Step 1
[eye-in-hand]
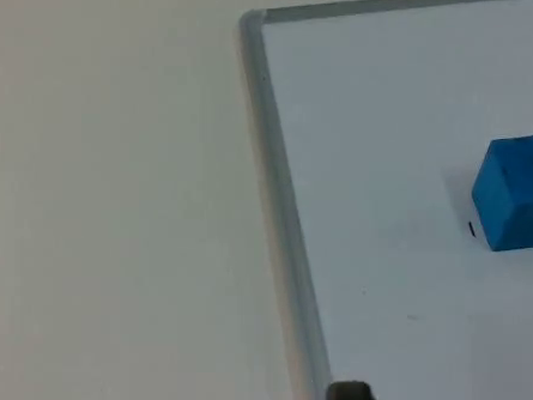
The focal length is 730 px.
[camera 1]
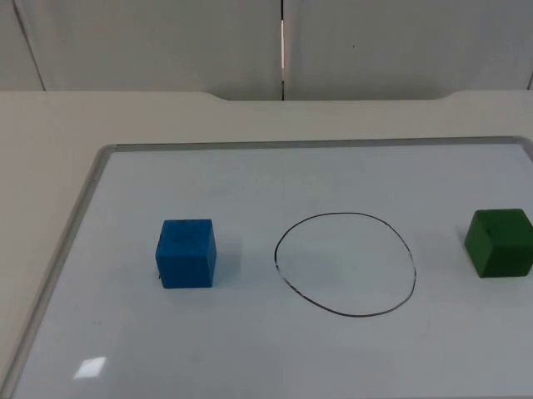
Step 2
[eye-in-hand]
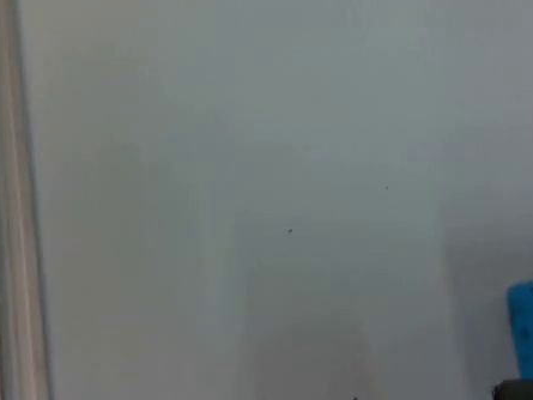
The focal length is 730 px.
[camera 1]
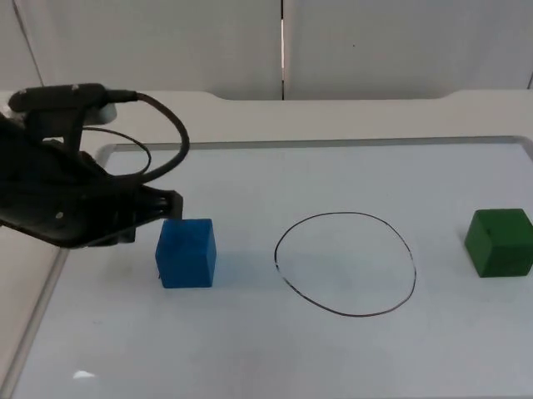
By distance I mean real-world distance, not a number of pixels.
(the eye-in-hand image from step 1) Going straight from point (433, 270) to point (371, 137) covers 0.115 m.
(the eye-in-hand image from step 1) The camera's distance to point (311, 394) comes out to 0.394 m.
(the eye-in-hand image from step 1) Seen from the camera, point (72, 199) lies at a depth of 0.479 m.
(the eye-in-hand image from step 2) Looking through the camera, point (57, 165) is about 0.189 m away.
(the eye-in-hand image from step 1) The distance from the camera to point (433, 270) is 0.445 m.
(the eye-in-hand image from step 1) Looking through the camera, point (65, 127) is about 0.521 m away.
